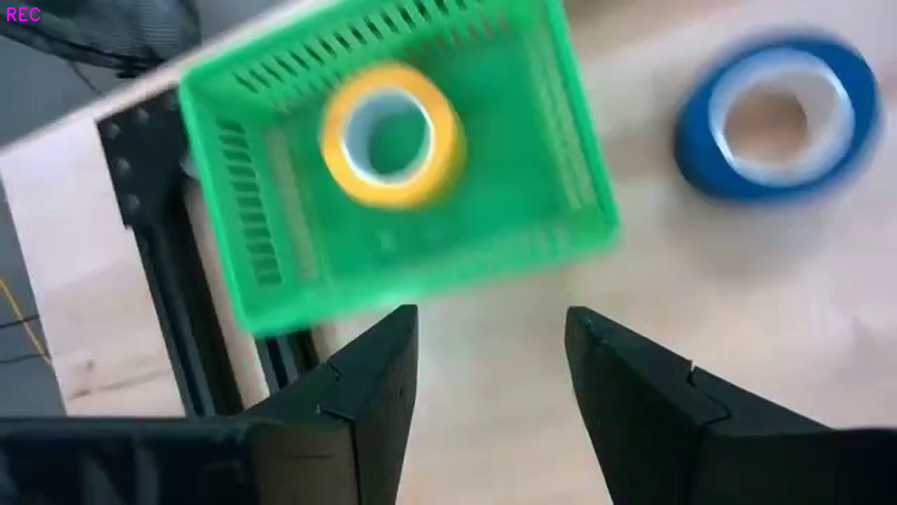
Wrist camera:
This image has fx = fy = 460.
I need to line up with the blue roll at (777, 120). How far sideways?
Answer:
right: 0.122 metres
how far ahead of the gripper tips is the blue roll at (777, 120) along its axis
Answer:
roughly 0.095 metres
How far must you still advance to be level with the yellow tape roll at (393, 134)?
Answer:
roughly 0.129 metres
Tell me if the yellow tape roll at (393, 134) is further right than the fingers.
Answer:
no
